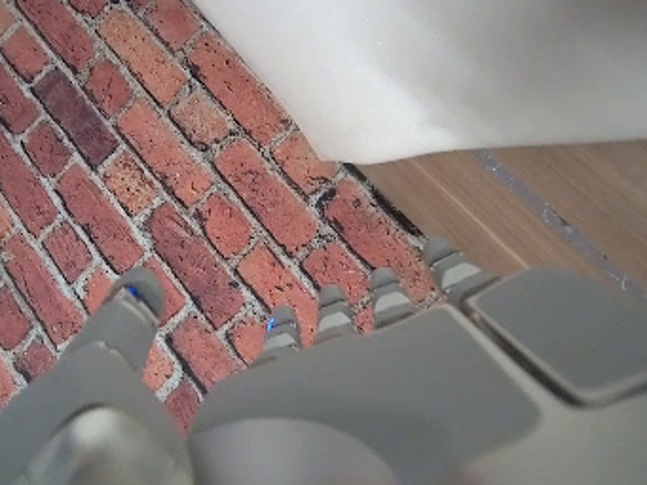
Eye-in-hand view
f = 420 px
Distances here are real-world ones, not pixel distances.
How far are pixel [492, 112] and pixel [310, 4] from each other? No need to be exact. Write numbers in words. one hundred forty-one millimetres
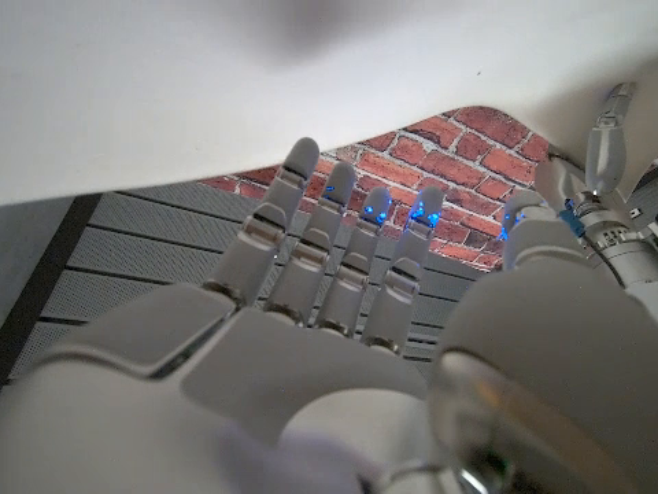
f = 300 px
How far are pixel [159, 221] and pixel [180, 240] from each other? No need to be exact. Write numbers in words. one hundred twenty-six millimetres
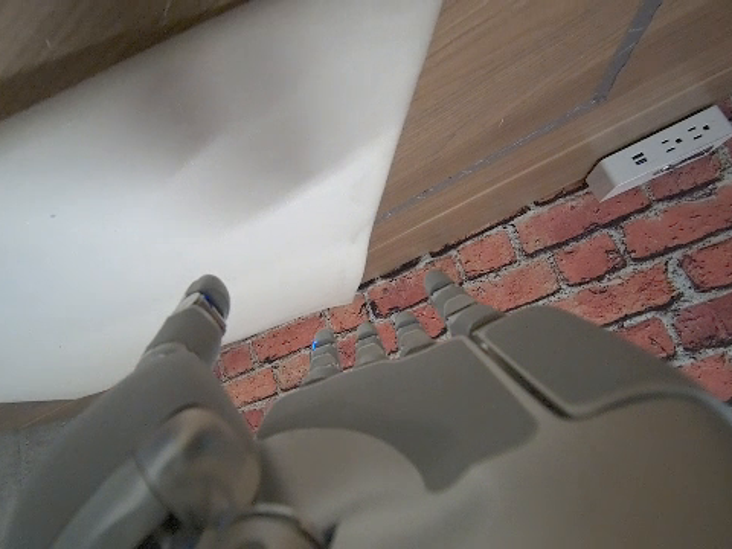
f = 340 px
How far are pixel [8, 66] and pixel [191, 125] from each other? No need to be exact. Write numbers in words. seventy-five millimetres
